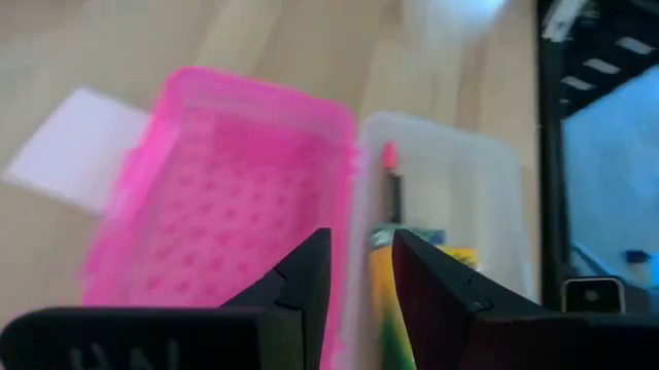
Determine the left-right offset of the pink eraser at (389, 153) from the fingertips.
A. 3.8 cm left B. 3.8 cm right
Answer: B. 3.8 cm right
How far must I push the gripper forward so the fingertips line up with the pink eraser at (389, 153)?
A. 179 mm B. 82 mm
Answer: A. 179 mm
